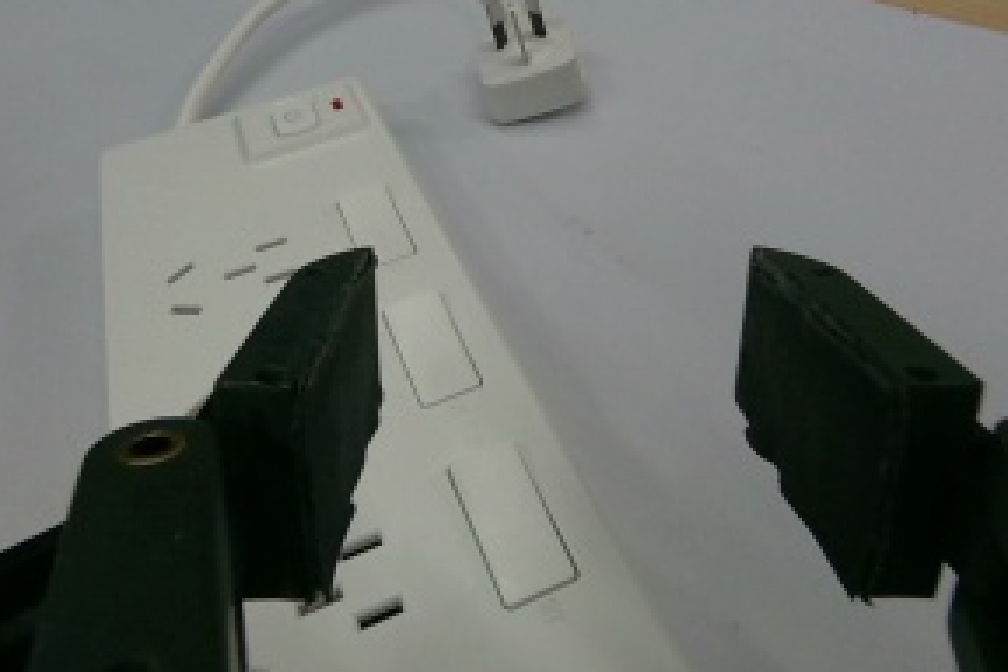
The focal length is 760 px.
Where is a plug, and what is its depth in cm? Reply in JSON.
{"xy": [530, 57], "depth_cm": 25.7}
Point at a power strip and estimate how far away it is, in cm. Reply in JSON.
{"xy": [484, 579], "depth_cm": 12.8}
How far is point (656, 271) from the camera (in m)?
0.21
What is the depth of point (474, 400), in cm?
15.4
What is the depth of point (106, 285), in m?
0.19
